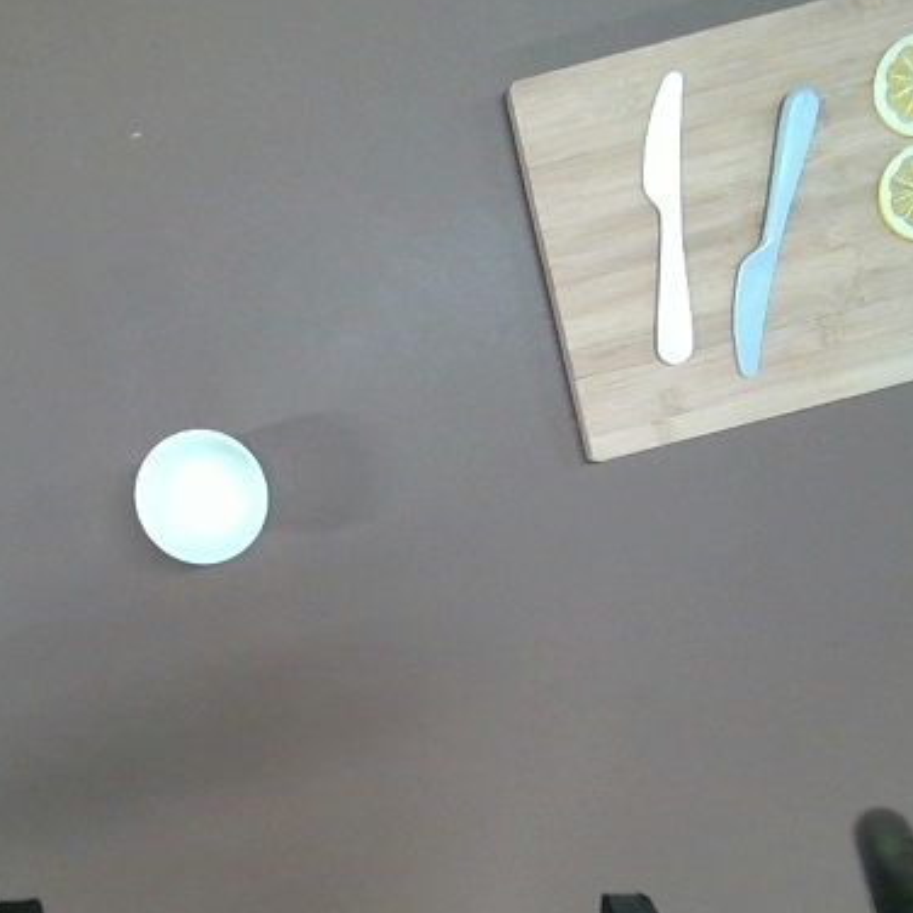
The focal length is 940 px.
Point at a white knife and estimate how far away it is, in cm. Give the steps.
Position in the image: (661, 149)
Edges: (660, 84), (673, 363)
Span in pixels = √((673 - 660)² + (363 - 84)²) = 279 px
Real span ≈ 16.7 cm
Distance = focal length × real span / span in pixels = 940 × 16.7 / 279 = 56.3 cm
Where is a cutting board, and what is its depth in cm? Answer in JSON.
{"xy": [877, 309], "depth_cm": 59.0}
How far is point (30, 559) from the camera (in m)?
0.619
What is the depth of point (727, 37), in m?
0.562
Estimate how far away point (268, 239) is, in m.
0.589
